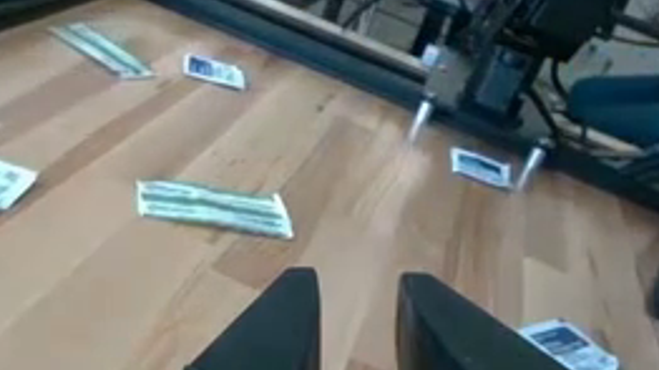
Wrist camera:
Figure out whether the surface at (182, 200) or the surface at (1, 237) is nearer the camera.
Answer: The surface at (1, 237).
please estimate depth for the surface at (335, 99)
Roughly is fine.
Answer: 72 centimetres.
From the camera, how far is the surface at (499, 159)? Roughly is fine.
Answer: 72 centimetres.
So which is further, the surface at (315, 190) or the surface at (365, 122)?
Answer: The surface at (365, 122).
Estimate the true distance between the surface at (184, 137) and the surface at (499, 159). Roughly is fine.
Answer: 30 centimetres.
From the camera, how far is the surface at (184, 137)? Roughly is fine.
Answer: 55 centimetres.
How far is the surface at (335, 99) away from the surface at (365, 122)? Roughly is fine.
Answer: 4 centimetres.
